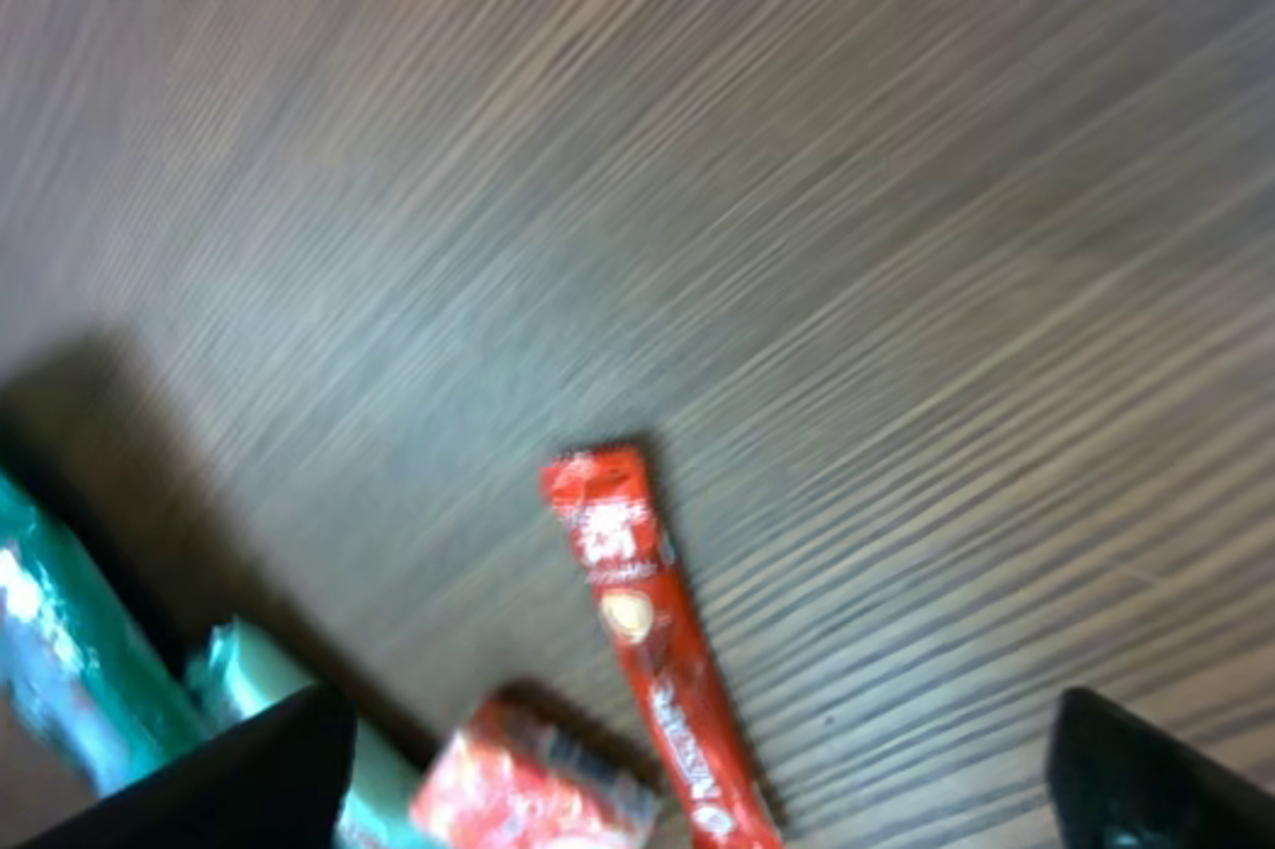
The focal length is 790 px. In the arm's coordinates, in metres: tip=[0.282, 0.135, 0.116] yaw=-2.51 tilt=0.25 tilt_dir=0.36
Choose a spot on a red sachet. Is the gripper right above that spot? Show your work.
Red sachet: at (592, 482)
Spot straight below the gripper: (818, 398)
Error right in the picture ≈ -0.062 m
Error up in the picture ≈ -0.028 m
Picture right, in the arm's axes = (cos(yaw), sin(yaw)) = (cos(-2.51), sin(-2.51)) = (-0.807, -0.590)
Picture up, in the arm's axes = (-sin(yaw), cos(yaw)) = (0.590, -0.807)
Move = error right × picture right + error up × picture up = -0.062 × (-0.807, -0.590) + (-0.028) × (0.590, -0.807) = (0.034, 0.059) m
Target = tip + move = (0.282, 0.135) + (0.034, 0.059) = (0.316, 0.194) m
Length of the move = √(0.034² + 0.059²) = 0.068 m
Lined up (within 0.02 m)? 0.068 ≥ 0.02, so no
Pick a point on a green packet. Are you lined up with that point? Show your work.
Green packet: at (23, 597)
Spot straight below the gripper: (818, 398)
Error right in the picture ≈ -0.254 m
Error up in the picture ≈ -0.077 m
Picture right, in the arm's axes = (cos(yaw), sin(yaw)) = (cos(-2.51), sin(-2.51)) = (-0.807, -0.590)
Picture up, in the arm's axes = (-sin(yaw), cos(yaw)) = (0.590, -0.807)
Move = error right × picture right + error up × picture up = -0.254 × (-0.807, -0.590) + (-0.077) × (0.590, -0.807) = (0.160, 0.212) m
Target = tip + move = (0.282, 0.135) + (0.160, 0.212) = (0.442, 0.347) m
Length of the move = √(0.160² + 0.212²) = 0.266 m
Lined up (within 0.02 m)? 0.266 ≥ 0.02, so no
